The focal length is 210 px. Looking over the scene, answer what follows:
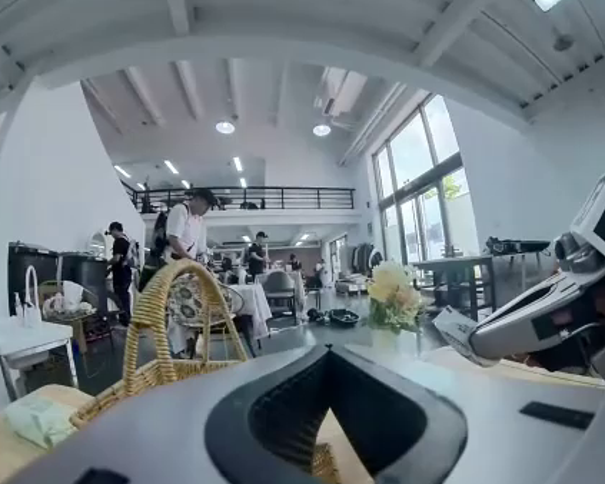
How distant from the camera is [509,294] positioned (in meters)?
2.030

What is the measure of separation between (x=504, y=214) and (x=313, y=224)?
491.0 cm

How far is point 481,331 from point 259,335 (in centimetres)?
161.2

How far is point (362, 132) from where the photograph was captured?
5.592 meters

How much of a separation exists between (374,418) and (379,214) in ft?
21.390

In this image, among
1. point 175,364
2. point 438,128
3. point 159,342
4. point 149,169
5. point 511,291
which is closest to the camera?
point 159,342

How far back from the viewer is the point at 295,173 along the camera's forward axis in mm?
6583

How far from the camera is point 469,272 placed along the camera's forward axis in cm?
202.3

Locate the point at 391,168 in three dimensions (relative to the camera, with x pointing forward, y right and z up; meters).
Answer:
(5.610, 2.488, 2.114)

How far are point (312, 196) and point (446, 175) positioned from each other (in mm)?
3870

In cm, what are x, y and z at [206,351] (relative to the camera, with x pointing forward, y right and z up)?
(24.9, -12.4, -13.9)

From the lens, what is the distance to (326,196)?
6624 mm

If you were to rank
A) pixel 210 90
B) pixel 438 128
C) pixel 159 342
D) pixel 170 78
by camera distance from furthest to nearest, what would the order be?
pixel 210 90 > pixel 170 78 > pixel 438 128 > pixel 159 342

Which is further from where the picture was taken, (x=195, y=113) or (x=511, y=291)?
(x=195, y=113)

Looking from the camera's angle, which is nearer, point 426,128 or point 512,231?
point 512,231

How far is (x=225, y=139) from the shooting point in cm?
622.6

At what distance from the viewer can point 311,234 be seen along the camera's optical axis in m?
6.643

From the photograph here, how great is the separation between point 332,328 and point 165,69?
6634 millimetres

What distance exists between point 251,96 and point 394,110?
3.902 m

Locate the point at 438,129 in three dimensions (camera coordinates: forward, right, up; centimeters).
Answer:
(378.1, 286.8, 244.8)

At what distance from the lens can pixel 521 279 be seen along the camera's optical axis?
1865 mm

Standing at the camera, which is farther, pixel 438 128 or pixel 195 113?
pixel 195 113

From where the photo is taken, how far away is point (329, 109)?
474.2cm
